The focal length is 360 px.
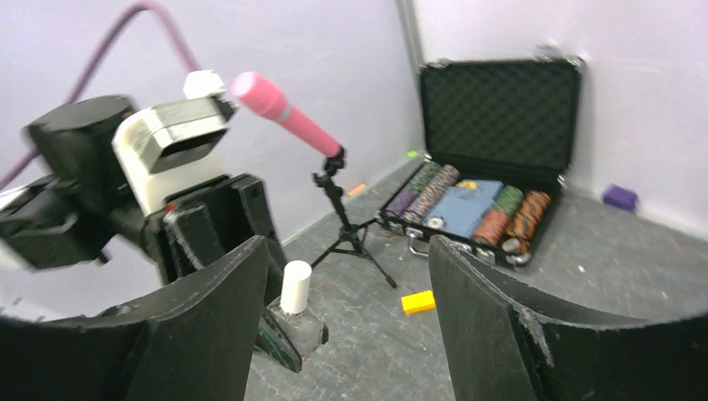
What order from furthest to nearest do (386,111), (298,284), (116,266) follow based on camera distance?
1. (386,111)
2. (116,266)
3. (298,284)

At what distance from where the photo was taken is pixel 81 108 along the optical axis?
0.817 feet

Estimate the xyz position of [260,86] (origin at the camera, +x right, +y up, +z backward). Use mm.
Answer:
(-111, 140, -436)

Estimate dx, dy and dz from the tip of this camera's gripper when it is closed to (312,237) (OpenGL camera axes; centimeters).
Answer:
(-8.5, -6.2, -64.6)

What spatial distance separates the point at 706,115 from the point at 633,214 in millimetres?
182

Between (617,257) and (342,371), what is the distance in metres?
0.446

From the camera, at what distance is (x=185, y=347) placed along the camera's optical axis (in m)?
0.074

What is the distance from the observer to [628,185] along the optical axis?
607 mm

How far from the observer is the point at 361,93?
2.792ft

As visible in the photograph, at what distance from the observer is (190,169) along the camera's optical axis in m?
0.232

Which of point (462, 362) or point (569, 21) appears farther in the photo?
point (569, 21)

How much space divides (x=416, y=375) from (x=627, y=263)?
0.352 m

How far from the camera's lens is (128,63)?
0.597m

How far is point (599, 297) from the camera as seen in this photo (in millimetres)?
501

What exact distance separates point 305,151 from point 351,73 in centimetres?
20.4

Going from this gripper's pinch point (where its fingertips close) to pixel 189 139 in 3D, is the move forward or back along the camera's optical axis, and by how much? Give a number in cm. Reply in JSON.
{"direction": "forward", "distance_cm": 4.6}

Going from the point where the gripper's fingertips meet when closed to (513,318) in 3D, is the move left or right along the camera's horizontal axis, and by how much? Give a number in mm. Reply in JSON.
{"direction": "right", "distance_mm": 34}

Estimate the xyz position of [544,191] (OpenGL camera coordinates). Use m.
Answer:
(0.345, 0.018, -0.643)

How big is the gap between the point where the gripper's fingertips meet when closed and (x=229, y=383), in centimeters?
6.8

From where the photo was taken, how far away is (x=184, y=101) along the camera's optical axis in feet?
0.656

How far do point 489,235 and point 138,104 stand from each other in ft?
2.112

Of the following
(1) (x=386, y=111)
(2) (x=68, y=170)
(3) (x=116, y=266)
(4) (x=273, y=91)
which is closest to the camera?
(2) (x=68, y=170)

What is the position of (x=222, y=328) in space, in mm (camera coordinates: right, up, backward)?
(-34, -34, -95)

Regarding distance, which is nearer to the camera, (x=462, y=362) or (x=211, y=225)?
(x=462, y=362)

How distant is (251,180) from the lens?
0.814 feet

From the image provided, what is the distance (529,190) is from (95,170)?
2.140 feet
